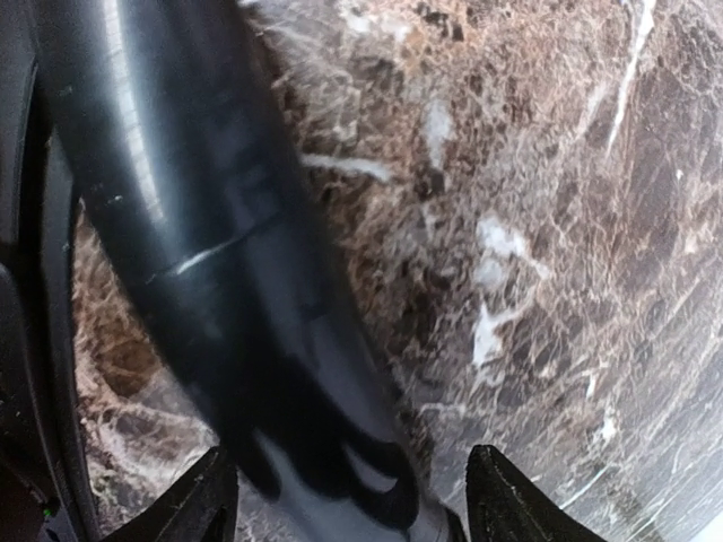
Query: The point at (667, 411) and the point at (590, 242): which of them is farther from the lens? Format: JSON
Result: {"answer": "point at (667, 411)"}
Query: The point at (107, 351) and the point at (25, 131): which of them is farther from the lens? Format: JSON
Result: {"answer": "point at (107, 351)"}
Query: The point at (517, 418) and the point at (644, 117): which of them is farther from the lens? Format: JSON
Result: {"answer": "point at (517, 418)"}
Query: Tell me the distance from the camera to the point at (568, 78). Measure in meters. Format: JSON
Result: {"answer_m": 0.073}
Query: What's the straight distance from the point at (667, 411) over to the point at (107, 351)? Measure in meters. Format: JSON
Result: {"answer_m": 0.228}
